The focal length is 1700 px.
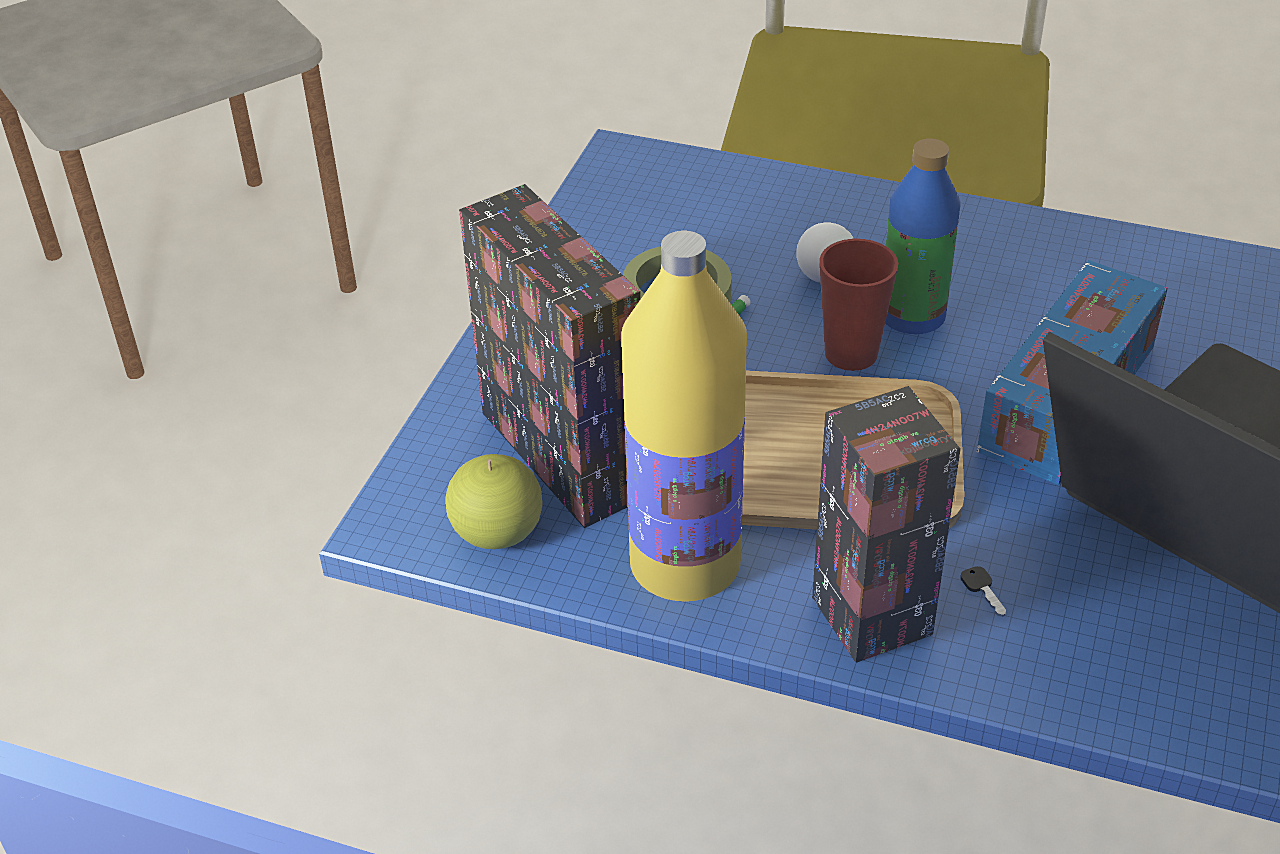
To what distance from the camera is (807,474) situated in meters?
1.41

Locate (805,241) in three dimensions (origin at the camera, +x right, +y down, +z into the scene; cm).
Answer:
(15.3, -17.2, 157.1)

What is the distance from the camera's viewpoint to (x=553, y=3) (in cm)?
356.2

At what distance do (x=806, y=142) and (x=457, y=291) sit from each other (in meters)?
0.76

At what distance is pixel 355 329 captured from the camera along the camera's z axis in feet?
9.16

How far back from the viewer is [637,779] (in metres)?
2.13

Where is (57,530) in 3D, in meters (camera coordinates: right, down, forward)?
(-0.847, 0.151, 2.471)

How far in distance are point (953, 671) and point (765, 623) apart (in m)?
0.14

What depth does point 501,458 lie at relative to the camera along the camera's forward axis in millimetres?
1338

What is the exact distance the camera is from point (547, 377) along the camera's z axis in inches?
51.56

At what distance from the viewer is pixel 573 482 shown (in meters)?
1.35

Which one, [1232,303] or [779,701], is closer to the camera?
[1232,303]

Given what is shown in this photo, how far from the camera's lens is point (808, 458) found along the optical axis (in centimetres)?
142.3

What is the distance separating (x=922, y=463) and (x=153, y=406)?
1795 mm

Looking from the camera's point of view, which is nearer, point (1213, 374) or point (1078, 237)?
point (1213, 374)

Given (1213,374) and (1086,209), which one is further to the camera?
(1086,209)

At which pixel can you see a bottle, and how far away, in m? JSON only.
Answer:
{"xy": [684, 428], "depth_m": 1.190}

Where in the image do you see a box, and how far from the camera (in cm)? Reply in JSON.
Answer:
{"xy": [883, 521], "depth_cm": 116.8}

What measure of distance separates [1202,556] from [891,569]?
273 mm
